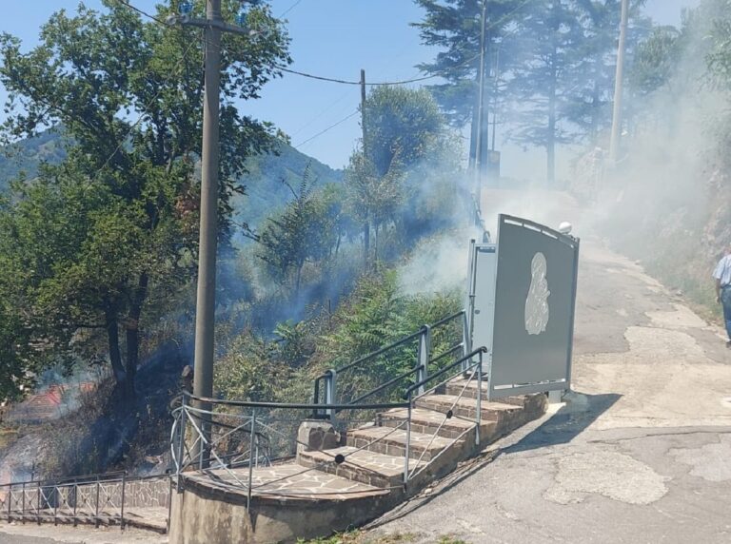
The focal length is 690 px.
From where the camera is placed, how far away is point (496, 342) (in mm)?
7715

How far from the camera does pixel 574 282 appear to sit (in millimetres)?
9367

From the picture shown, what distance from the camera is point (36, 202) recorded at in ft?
67.3

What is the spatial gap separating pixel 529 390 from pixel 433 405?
4.17 feet

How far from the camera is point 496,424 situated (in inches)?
317

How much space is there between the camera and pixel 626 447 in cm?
749

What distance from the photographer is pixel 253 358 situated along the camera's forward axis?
648 inches

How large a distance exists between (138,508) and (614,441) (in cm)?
1009

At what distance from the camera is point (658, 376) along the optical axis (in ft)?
33.1

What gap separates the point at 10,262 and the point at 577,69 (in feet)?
111

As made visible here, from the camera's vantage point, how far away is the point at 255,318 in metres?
23.4

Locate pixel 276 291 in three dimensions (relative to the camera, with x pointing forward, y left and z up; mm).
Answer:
(25000, 3227, -707)

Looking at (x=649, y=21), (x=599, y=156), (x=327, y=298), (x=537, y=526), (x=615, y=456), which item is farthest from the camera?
(x=649, y=21)

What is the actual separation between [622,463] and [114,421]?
1842 cm

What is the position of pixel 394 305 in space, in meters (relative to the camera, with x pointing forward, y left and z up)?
(13.98, -0.59, -0.68)

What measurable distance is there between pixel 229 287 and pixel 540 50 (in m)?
25.0

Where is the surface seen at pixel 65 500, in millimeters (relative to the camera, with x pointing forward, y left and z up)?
(15148, 6597, -5029)

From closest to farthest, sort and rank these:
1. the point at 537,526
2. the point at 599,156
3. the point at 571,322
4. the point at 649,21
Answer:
1. the point at 537,526
2. the point at 571,322
3. the point at 599,156
4. the point at 649,21

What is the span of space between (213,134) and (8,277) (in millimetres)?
11591

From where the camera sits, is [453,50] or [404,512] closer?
[404,512]

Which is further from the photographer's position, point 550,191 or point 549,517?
point 550,191

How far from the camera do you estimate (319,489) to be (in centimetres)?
679

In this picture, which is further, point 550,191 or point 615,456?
point 550,191
